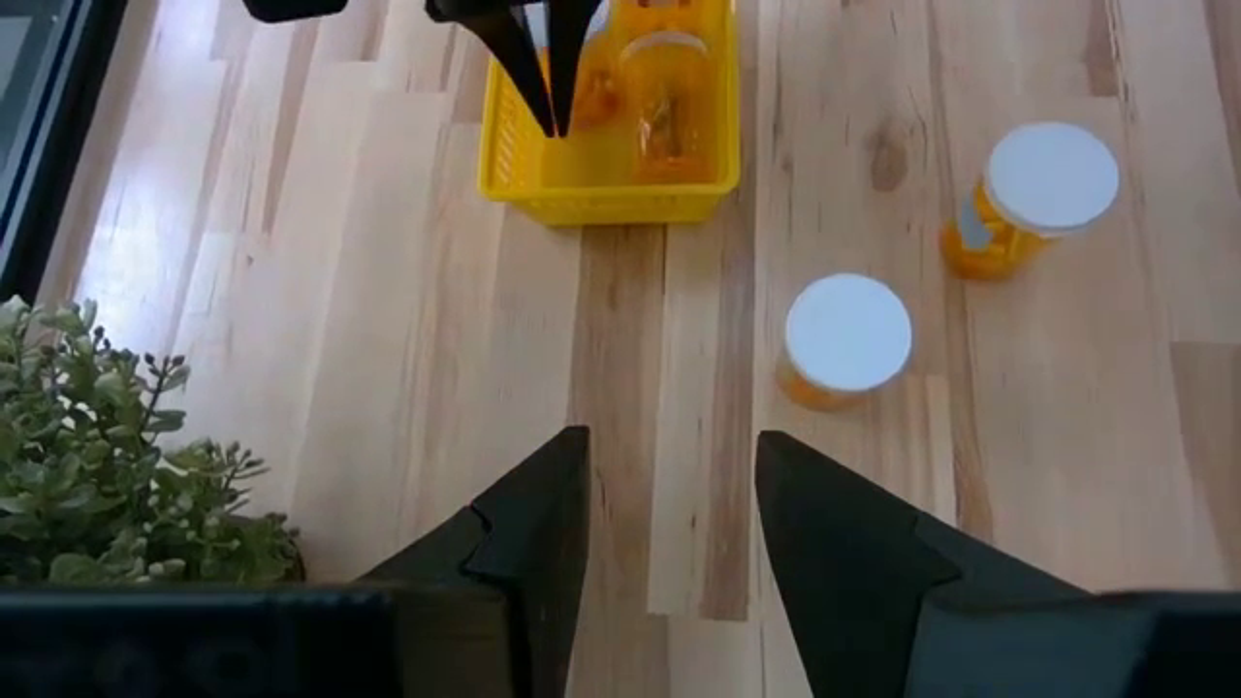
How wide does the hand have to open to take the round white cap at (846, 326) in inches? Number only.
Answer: 1.8
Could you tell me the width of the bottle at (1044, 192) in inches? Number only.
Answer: 1.6
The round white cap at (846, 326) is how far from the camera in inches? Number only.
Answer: 9.2
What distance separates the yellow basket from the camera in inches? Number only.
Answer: 11.0
